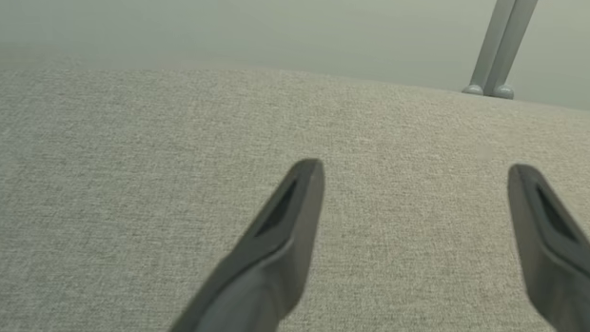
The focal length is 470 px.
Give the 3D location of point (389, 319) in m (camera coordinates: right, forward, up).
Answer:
(0.043, 0.213, -0.071)

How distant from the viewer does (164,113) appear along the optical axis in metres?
0.331

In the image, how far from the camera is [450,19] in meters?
0.654

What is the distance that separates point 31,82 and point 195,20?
0.339 m

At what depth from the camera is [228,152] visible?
0.988ft

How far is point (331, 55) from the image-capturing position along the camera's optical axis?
689 millimetres

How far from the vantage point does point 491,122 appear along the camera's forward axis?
14.49 inches

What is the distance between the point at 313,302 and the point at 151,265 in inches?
2.96

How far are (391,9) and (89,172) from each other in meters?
0.494

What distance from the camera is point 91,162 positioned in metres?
0.285

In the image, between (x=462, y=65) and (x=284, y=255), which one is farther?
(x=462, y=65)

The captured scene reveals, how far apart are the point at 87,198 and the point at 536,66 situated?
680 millimetres

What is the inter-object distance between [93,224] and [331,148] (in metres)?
0.142

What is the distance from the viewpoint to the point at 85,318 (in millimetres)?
209

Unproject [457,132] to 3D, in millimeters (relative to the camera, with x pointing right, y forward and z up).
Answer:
(125, 347, 26)

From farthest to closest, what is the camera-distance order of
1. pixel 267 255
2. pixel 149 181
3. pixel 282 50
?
pixel 282 50
pixel 149 181
pixel 267 255

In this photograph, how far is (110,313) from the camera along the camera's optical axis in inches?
8.30

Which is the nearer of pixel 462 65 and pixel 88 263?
pixel 88 263

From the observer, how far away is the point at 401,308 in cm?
21.8

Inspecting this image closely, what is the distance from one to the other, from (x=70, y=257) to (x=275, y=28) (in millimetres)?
493

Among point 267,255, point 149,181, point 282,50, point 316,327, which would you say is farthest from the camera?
point 282,50

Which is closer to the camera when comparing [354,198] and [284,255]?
[284,255]

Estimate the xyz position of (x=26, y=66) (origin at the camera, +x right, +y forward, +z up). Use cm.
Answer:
(-18.7, 36.8, 7.1)
